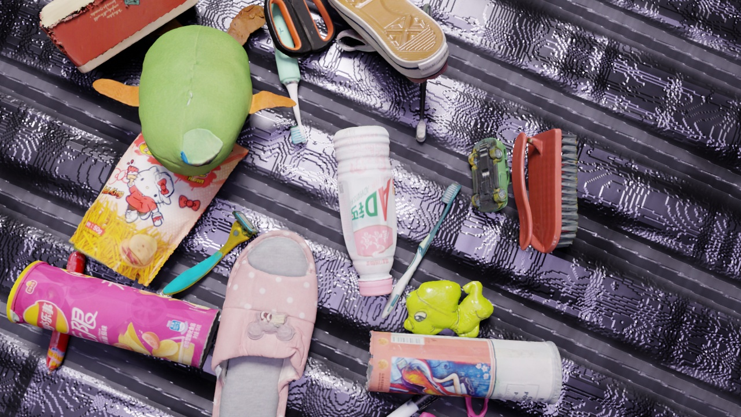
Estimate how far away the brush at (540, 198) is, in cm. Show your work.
Opposite edges: (544, 131), (544, 252)
Real span across the view ~ 14.6 cm
Span in pixels = 252 - 131 = 121 px
Focal length ~ 530 px
Depth = focal length * real span / span in pixels = 530 * 14.6 / 121 = 64.0 cm
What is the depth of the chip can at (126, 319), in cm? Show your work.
Opposite edges: (12, 287), (209, 337)
Real span across the view ~ 23.2 cm
Span in pixels = sqrt((209 - 12)**2 + (337 - 287)**2) = 203 px
Depth = focal length * real span / span in pixels = 530 * 23.2 / 203 = 60.6 cm
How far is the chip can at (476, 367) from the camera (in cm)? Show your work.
Opposite edges: (368, 362), (561, 373)
Real span across the view ~ 22.5 cm
Span in pixels = sqrt((561 - 368)**2 + (373 - 362)**2) = 193 px
Depth = focal length * real span / span in pixels = 530 * 22.5 / 193 = 61.8 cm
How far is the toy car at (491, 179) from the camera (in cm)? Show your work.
Opposite edges: (486, 138), (492, 211)
Real span across the view ~ 9.0 cm
Span in pixels = sqrt((492 - 486)**2 + (211 - 138)**2) = 73 px
Depth = focal length * real span / span in pixels = 530 * 9.0 / 73 = 65.3 cm
